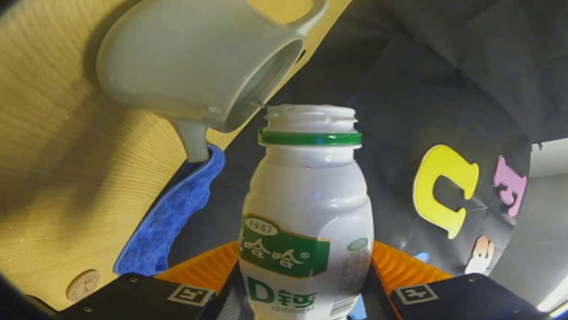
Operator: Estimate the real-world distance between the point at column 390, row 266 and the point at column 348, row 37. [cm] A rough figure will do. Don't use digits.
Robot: seventy centimetres
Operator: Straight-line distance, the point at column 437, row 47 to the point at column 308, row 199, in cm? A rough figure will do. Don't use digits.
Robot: eighty-three centimetres
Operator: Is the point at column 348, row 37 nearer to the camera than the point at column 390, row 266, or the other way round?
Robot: the point at column 390, row 266
